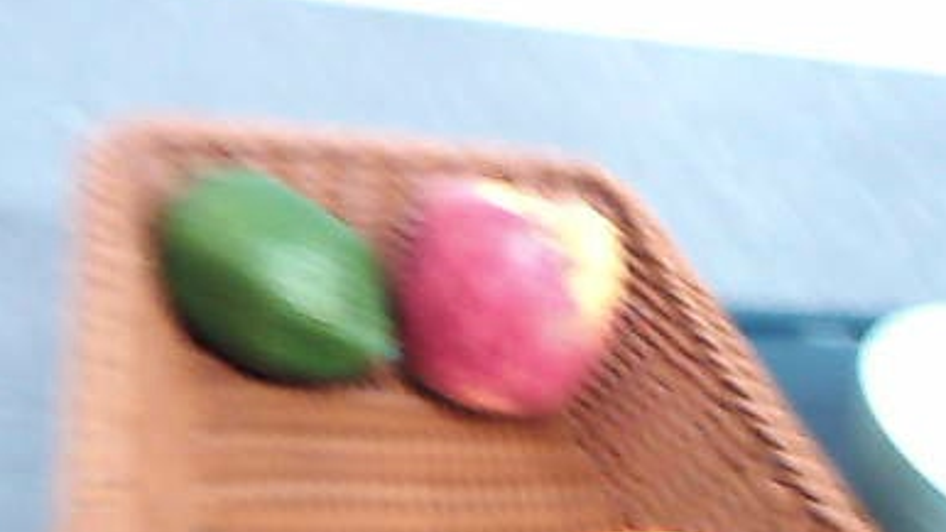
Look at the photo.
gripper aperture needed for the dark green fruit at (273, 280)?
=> 2.2 in
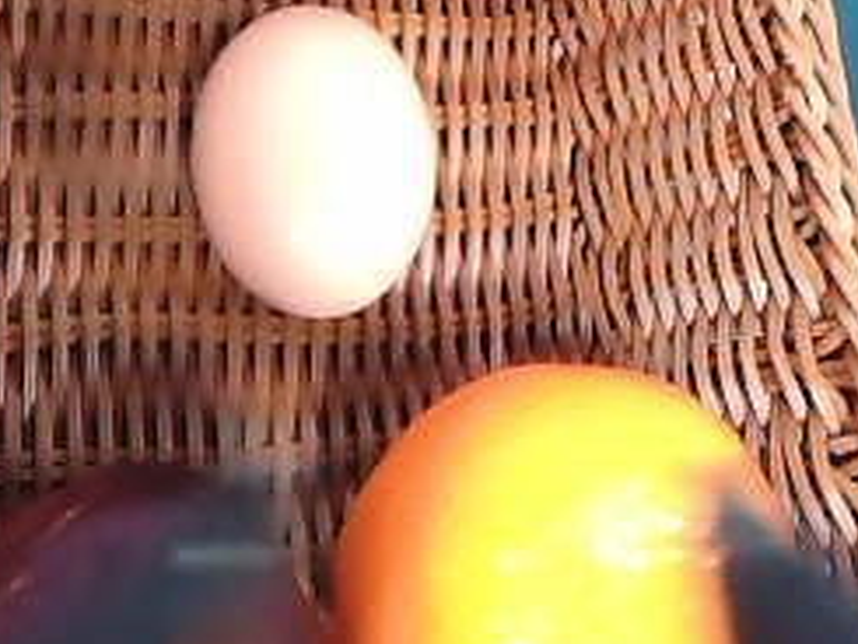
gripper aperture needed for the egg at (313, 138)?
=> 1.7 in
